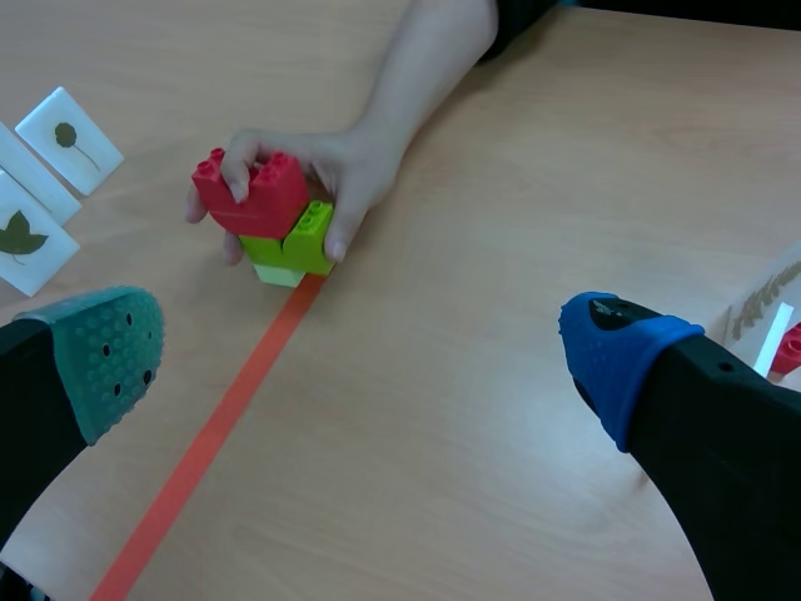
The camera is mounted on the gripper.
Prompt: How wide should I open the fingers to get around the card at (56, 128)? In cm, please.
Response: 5.6

Prompt: How long does the card at (56, 128) measure from end to end? In cm, please.
Response: 8.8

